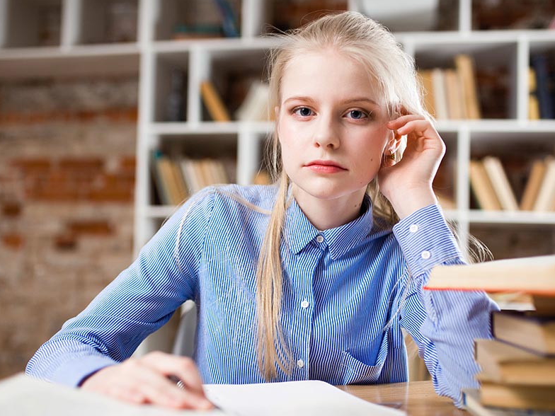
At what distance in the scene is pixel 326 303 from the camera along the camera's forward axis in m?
1.12

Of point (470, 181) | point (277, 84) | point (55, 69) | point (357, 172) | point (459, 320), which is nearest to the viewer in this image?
point (459, 320)

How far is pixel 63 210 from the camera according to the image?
3269mm

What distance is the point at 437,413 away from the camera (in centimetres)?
75

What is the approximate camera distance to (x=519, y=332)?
0.65m

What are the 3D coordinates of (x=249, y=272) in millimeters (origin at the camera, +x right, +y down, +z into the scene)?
(-55, 126, 1152)

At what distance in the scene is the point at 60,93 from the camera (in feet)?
10.8

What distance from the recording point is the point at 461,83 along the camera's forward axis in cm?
261

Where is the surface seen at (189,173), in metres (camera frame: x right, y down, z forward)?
(-0.41, -0.16, 2.75)

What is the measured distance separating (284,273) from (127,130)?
235cm

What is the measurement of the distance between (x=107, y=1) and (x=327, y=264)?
105 inches

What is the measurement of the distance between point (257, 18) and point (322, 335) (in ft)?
6.72

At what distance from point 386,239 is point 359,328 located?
0.20 meters

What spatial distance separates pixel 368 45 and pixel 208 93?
1683 mm

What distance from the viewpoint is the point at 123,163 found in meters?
3.23

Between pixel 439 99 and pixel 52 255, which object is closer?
pixel 439 99

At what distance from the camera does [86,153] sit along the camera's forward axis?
3.26m

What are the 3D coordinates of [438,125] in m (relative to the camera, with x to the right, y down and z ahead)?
(0.70, -0.36, 2.55)

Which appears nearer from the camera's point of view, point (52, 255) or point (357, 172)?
point (357, 172)

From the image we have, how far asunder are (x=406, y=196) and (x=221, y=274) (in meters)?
0.39

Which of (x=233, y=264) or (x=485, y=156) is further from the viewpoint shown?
(x=485, y=156)

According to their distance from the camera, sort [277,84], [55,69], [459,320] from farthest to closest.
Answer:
[55,69]
[277,84]
[459,320]

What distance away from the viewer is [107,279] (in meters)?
3.22
